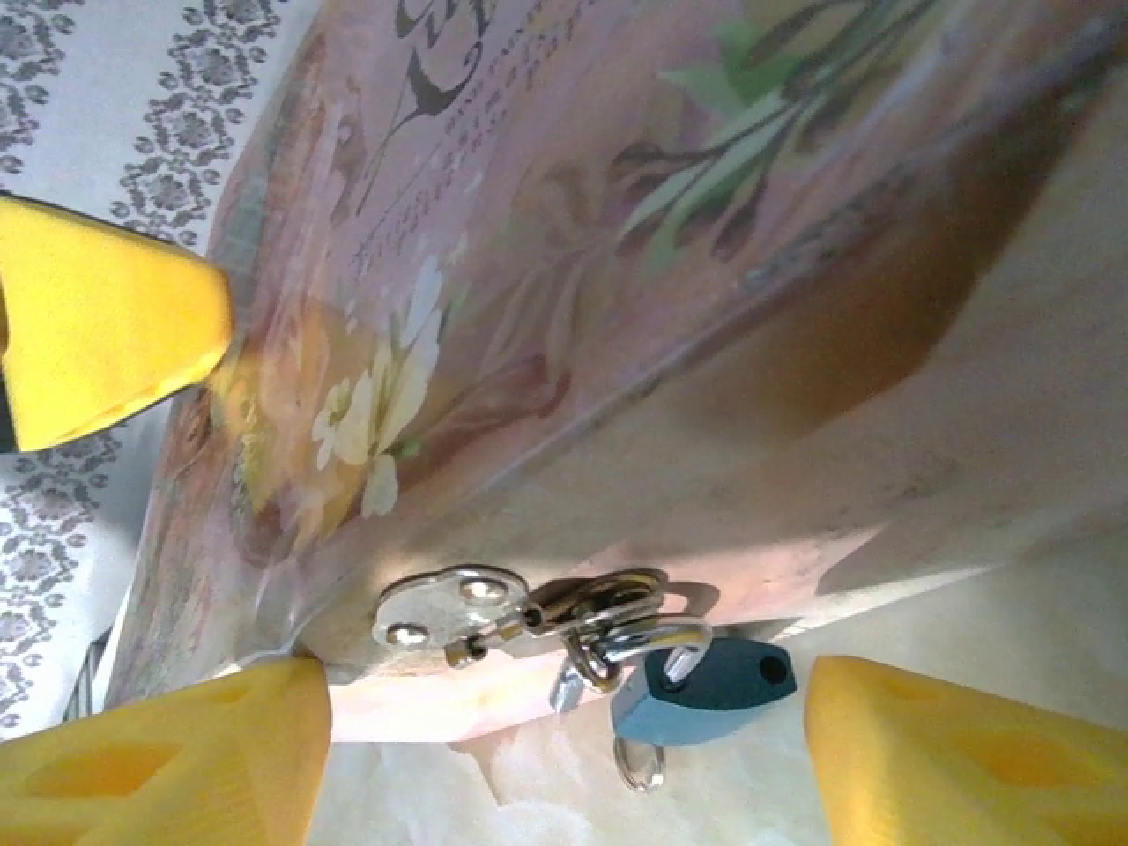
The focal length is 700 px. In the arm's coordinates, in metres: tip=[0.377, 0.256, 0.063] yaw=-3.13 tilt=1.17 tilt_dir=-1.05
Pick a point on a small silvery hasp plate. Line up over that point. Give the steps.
Small silvery hasp plate: pixel (436, 603)
Going straight down, the gripper lands at: (646, 700)
Error right in the image ≈ 0.006 m, ignoring height (the point only appears left of the landing spot because of the viewpoint)
Error up in the image ≈ 0.007 m
Image right, in the arm's axes = (cos(yaw), sin(yaw)) = (cos(-3.13), sin(-3.13)) = (-1.000, -0.012)
Image up, in the arm's axes = (-sin(yaw), cos(yaw)) = (0.012, -1.000)
Move = error right · image right + error up · image up = 0.006 · (-1.000, -0.012) + 0.007 · (0.012, -1.000) = (-0.006, -0.007) m
Goal = tip + move = (0.377, 0.256) + (-0.006, -0.007) = (0.371, 0.249) m
Length of the move = √((-0.006)² + (-0.007)²) = 0.009 m
Lined up to begin with (within 0.02 m)? 0.009 < 0.02, so yes
